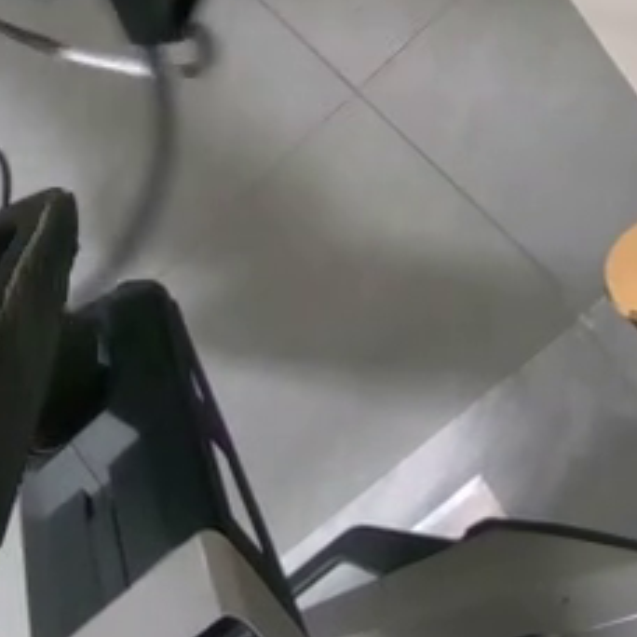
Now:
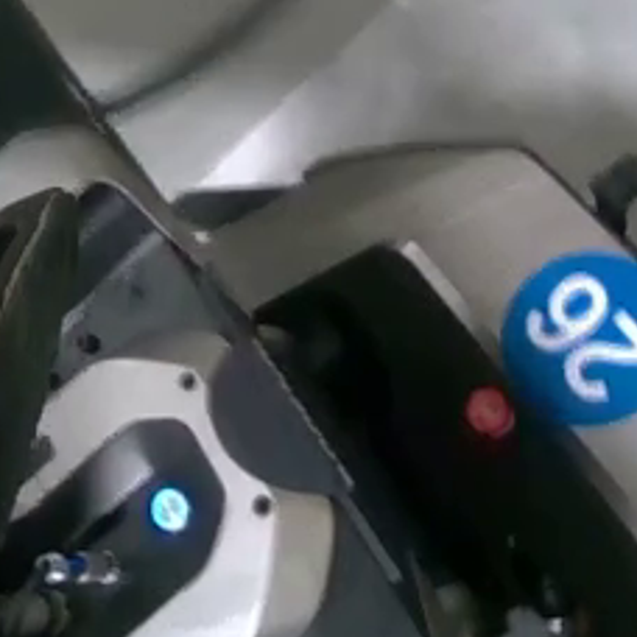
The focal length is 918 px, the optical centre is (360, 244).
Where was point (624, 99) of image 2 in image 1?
out of view
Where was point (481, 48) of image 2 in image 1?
out of view
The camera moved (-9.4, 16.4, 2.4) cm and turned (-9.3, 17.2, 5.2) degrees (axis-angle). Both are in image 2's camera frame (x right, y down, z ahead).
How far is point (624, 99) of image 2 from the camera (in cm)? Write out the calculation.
In image 1: out of view, so can't triangulate
Depth by eye ~ 80.9 cm
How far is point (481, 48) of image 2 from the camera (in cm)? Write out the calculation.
In image 1: out of view, so can't triangulate
Depth by eye ~ 88.6 cm
